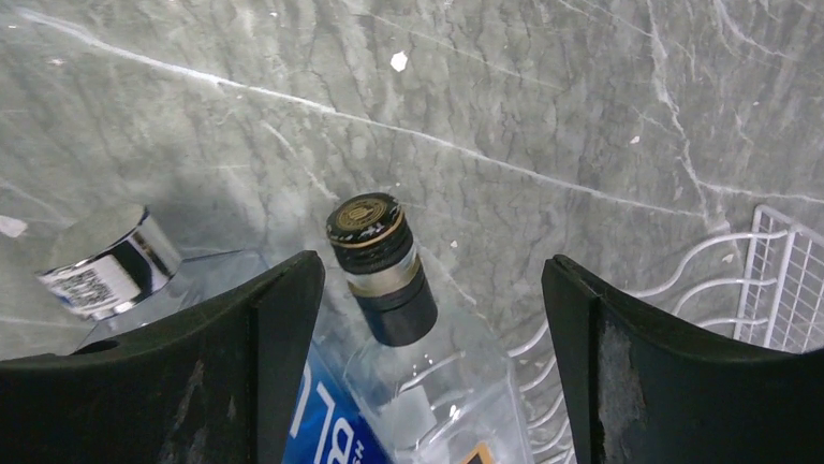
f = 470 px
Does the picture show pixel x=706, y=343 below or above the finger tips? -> below
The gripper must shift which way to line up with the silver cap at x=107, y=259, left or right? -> left
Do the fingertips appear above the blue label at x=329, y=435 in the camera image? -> yes
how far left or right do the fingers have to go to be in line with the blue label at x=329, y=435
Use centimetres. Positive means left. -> 5.0
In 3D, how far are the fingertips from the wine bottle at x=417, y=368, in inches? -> 2.6
